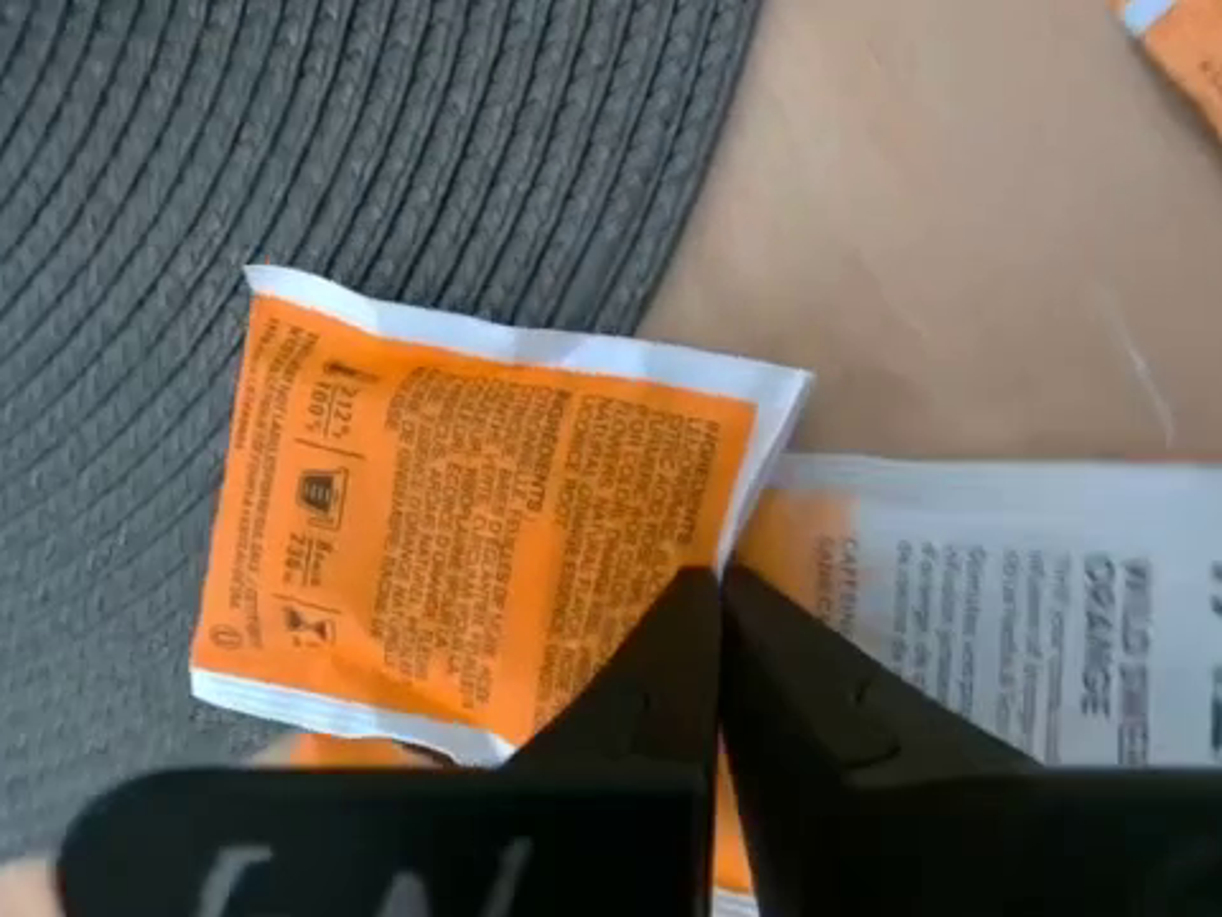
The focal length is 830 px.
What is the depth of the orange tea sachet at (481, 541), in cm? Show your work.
Physical span ≈ 5.7 cm
Edges: (440, 750), (523, 338)
Span in the image = √((523 − 440)² + (750 − 338)²) = 420 px
Distance from the camera = focal length × physical span ÷ span in the image = 830 × 5.7 ÷ 420 = 11.3 cm
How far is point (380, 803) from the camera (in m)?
0.03
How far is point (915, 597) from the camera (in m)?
0.11
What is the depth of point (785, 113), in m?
0.11
